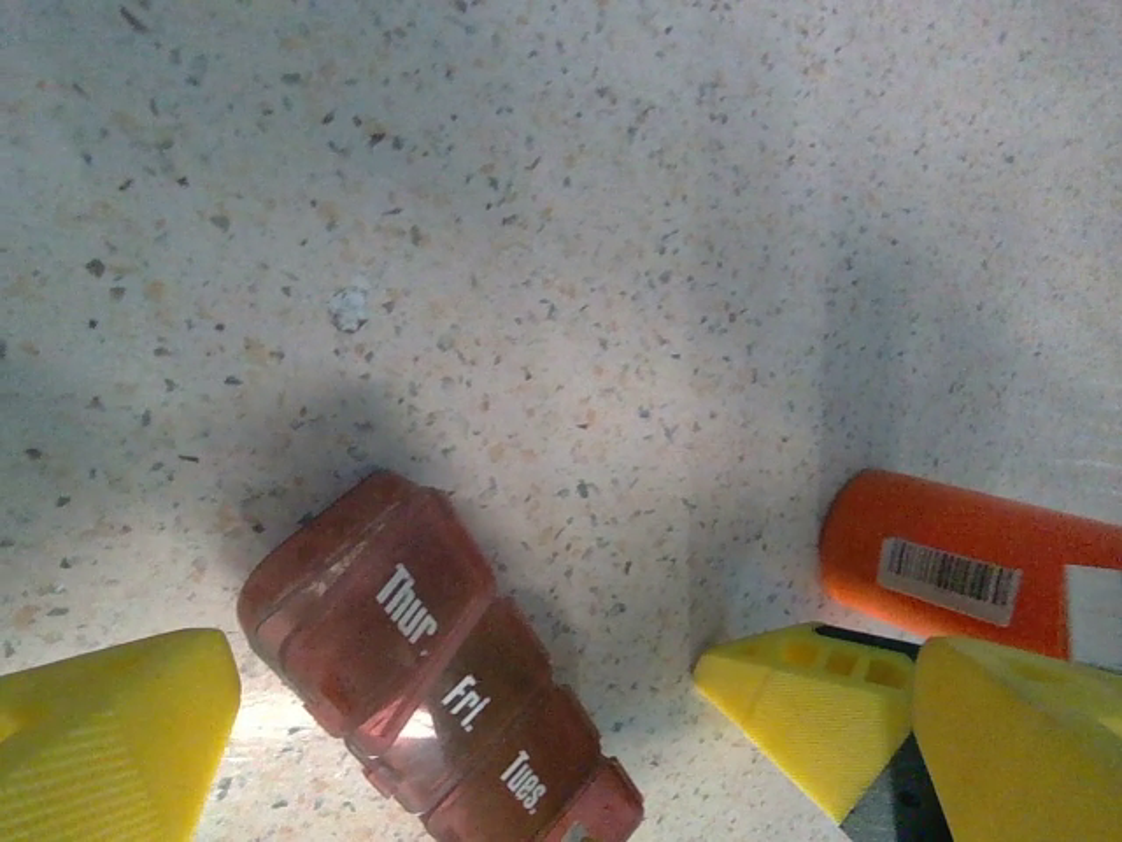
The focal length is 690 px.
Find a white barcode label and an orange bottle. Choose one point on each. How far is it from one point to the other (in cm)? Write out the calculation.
White barcode label: at (975, 588), depth ≈ 19.9 cm
Orange bottle: at (930, 556), depth ≈ 21.0 cm
Difference across the image ≈ 1.0 cm
Depth difference = 21.0 - 19.9 = 1.1 cm
Total distance = sqrt(difference across the image^2 + depth difference^2) = sqrt(1.0^2 + 1.1^2) = 1.5 cm
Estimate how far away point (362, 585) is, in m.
0.11
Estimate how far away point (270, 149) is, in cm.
11.6
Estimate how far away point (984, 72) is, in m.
0.26
